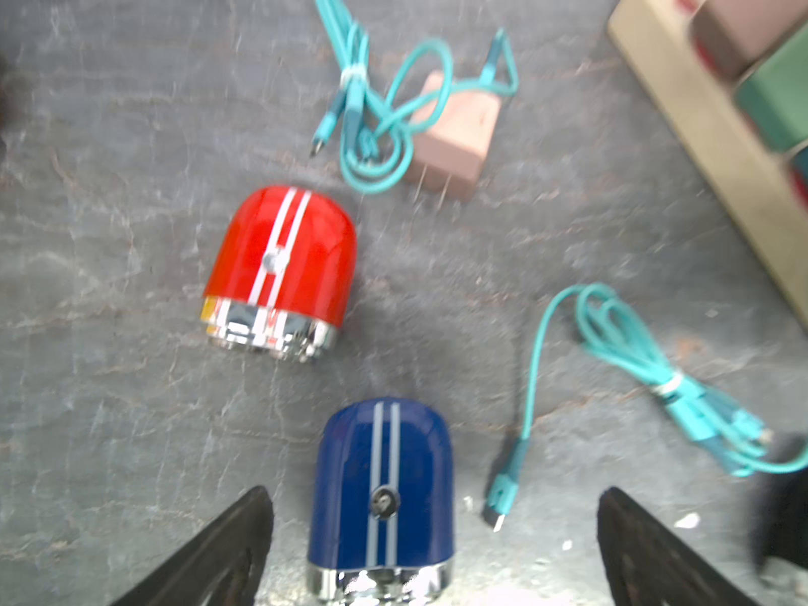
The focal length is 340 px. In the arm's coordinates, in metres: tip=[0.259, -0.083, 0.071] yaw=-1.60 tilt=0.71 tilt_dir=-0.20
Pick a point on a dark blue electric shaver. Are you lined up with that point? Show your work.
Dark blue electric shaver: pixel (382, 498)
Spot straight below the gripper: (422, 468)
Offset right in the image: about -0.015 m
Offset up in the image: about -0.008 m
Image right, in the arm's axes = (cos(yaw), sin(yaw)) = (cos(-1.60), sin(-1.60)) = (-0.029, -1.000)
Image up, in the arm's axes = (-sin(yaw), cos(yaw)) = (1.000, -0.029)
Move = offset right * image right + offset up * image up = -0.015 * (-0.029, -1.000) + (-0.008) * (1.000, -0.029) = (-0.008, 0.015) m
New position = tip + move = (0.259, -0.083) + (-0.008, 0.015) = (0.251, -0.068) m
Length of the move = sqrt((-0.008)^2 + 0.015^2) = 0.017 m
Lined up (within 0.02 m)? 0.017 < 0.02, so yes
